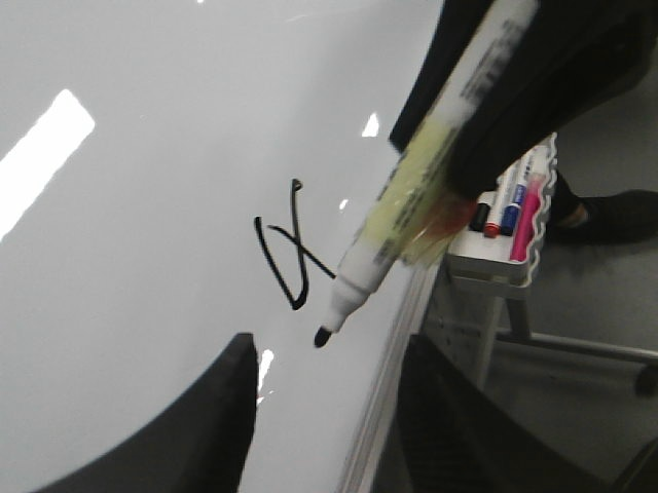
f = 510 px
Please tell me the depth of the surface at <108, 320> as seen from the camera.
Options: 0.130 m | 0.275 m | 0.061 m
0.275 m
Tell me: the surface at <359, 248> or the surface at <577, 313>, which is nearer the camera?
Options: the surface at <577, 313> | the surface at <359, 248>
the surface at <359, 248>
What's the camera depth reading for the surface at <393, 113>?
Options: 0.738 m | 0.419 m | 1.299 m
0.419 m
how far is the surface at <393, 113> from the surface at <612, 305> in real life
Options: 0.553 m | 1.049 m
1.049 m
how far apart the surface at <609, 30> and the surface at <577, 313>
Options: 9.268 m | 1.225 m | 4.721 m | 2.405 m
1.225 m
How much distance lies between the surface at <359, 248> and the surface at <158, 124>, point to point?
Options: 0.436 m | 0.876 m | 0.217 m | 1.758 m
0.217 m
